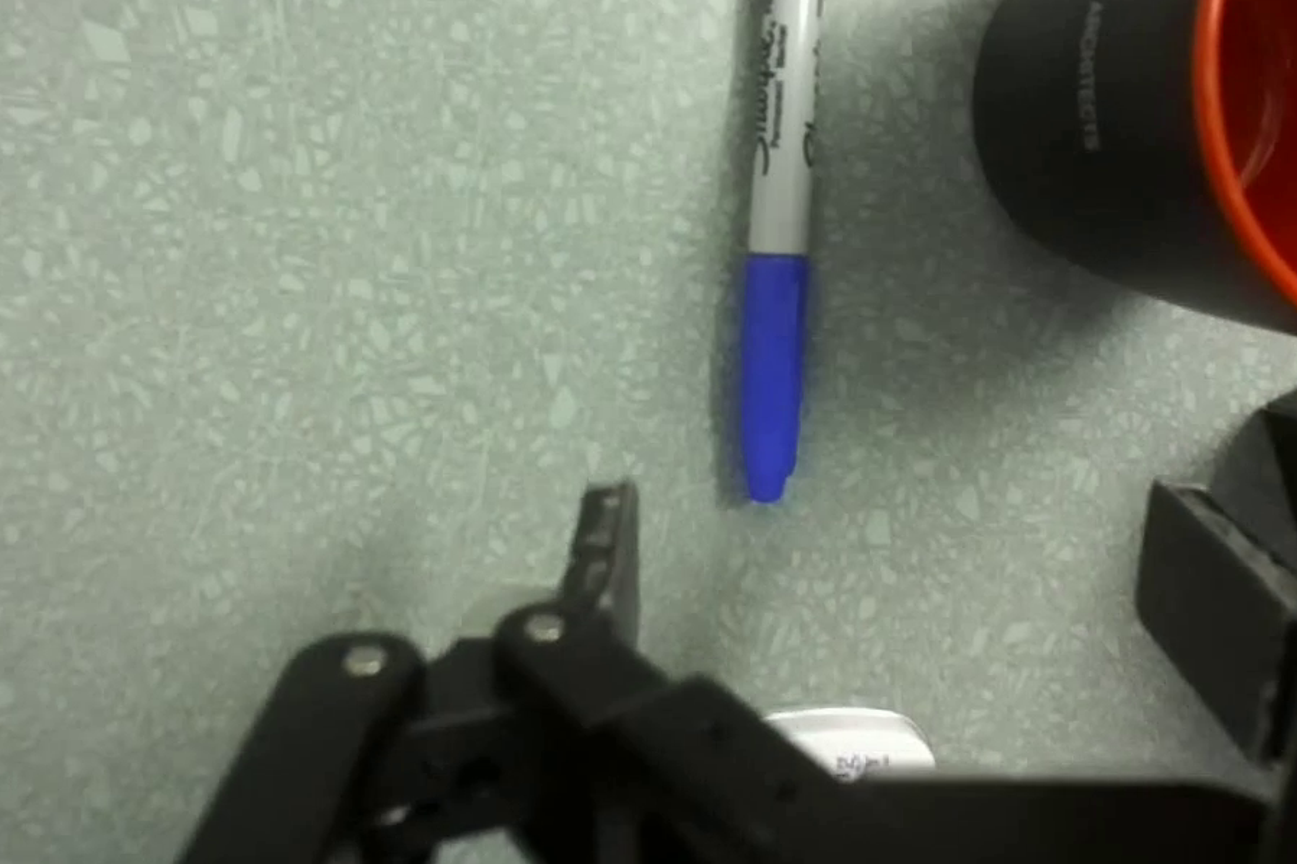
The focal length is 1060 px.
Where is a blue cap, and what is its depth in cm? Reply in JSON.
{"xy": [774, 273], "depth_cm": 21.3}
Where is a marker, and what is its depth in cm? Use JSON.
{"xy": [774, 333], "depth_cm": 21.4}
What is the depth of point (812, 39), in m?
0.214
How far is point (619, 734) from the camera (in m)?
0.093
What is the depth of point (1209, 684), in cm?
14.1
